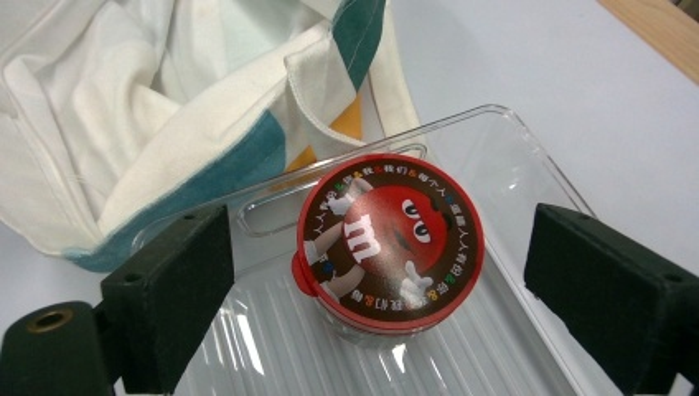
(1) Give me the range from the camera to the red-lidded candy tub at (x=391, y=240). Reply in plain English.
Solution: Looks like 11.9 centimeters.
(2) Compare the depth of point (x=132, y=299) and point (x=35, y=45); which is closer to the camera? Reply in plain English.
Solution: Point (x=132, y=299), by the look of it.
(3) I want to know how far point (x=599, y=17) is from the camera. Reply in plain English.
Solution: That's 29.3 centimeters.
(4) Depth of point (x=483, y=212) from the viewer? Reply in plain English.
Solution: That's 21.3 centimeters.
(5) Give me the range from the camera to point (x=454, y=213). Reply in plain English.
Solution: It's roughly 12.5 centimeters from the lens.
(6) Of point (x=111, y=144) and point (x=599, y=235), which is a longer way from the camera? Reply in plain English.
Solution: Point (x=111, y=144) is the farther one.
